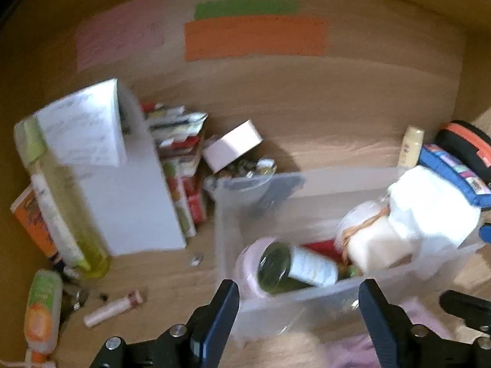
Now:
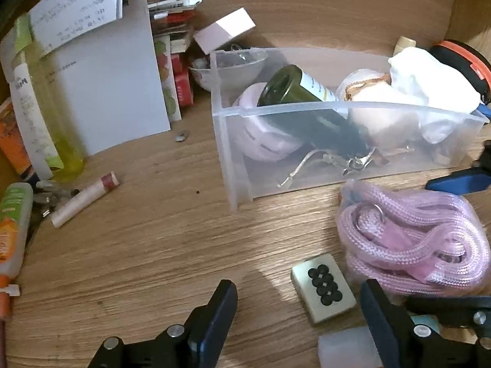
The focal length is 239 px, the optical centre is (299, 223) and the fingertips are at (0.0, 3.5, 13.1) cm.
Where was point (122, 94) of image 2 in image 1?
[138, 213]
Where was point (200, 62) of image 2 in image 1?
[210, 180]
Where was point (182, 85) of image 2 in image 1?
[195, 204]
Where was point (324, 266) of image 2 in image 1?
out of view
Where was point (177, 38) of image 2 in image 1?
[186, 161]
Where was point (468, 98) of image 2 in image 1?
[465, 221]
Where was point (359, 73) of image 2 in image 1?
[357, 211]
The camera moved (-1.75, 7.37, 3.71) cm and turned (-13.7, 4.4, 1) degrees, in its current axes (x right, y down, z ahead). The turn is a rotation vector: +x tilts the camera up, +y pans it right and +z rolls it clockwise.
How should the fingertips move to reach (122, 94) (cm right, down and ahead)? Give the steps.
Same point in image 1: (138, 213)
Lens distortion: too large to triangulate
Estimated depth: about 16.8 cm
Right of the camera: about -18.3 cm
Down from the camera: about -13.4 cm
From the fingertips = (right, down, depth) - fingertips = (-18.3, -13.4, 16.8) - (0.0, 3.5, 13.1) = (-18.3, -16.9, 3.7) cm
Between the fingers? no
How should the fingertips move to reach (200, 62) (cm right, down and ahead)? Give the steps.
Same point in image 1: (210, 180)
Lens distortion: too large to triangulate
Estimated depth: about 21.7 cm
Right of the camera: about -11.7 cm
Down from the camera: about -19.1 cm
From the fingertips = (right, down, depth) - fingertips = (-11.7, -19.1, 21.7) - (0.0, 3.5, 13.1) = (-11.7, -22.6, 8.6) cm
Between the fingers? no
